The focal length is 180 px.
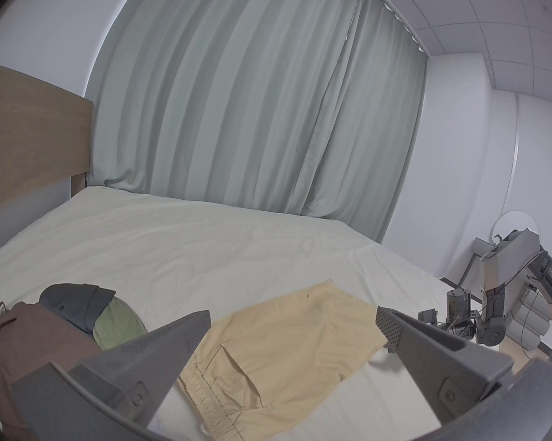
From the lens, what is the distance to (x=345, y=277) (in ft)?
1.977

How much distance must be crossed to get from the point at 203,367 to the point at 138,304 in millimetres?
189

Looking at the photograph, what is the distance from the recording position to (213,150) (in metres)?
1.032

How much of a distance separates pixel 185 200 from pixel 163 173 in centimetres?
21.8

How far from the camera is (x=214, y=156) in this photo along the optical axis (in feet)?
3.473

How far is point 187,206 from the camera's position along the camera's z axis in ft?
3.002

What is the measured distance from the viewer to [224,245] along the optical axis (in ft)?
2.026

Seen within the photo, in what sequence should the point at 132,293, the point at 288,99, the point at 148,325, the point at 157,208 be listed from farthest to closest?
the point at 288,99
the point at 157,208
the point at 132,293
the point at 148,325

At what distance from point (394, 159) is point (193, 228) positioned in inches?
78.44

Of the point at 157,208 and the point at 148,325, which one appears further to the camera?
the point at 157,208

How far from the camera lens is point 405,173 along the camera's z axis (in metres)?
1.702

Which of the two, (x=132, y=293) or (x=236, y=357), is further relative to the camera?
(x=132, y=293)

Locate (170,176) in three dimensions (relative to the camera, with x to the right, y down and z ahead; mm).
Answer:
(-650, -269, 989)

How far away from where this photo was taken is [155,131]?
843 mm

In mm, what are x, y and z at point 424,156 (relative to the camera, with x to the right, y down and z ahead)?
(1693, -749, 1557)

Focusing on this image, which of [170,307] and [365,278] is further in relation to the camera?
[365,278]

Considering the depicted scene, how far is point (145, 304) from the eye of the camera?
28.5 cm

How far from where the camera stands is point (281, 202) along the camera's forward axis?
1388mm

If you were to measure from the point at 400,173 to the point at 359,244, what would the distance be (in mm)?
1304

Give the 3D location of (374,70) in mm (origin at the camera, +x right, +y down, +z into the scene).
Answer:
(859, -1376, 1160)

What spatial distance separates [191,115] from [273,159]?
1.971 ft

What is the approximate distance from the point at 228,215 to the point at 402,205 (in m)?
1.934

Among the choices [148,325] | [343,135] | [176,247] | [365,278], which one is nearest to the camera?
[148,325]
